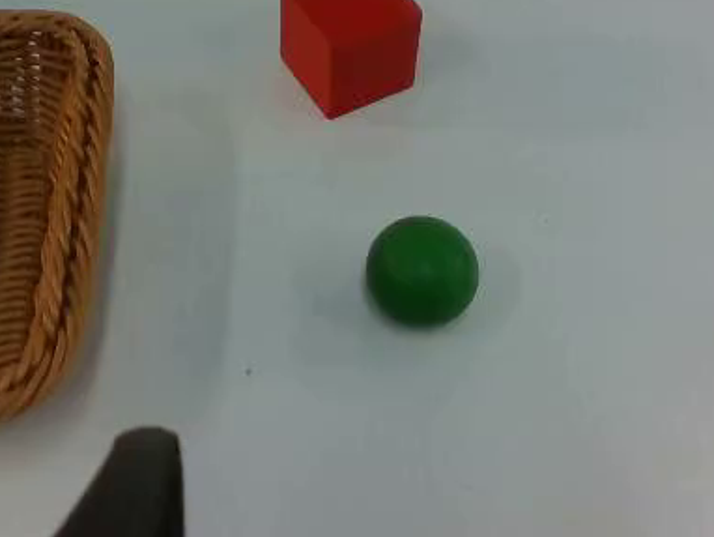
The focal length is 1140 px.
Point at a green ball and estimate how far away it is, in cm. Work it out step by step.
Pixel: (421, 270)
Endpoints: (365, 272), (479, 272)
Apparent size = 479 - 365 = 114 px
Actual size: about 4.4 cm
Distance from the camera = focal length * actual size / apparent size = 1140 * 4.4 / 114 = 44.0 cm
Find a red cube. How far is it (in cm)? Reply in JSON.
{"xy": [350, 32], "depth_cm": 50.0}
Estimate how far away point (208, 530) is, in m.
0.403
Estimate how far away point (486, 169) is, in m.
0.509
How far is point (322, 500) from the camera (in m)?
0.409
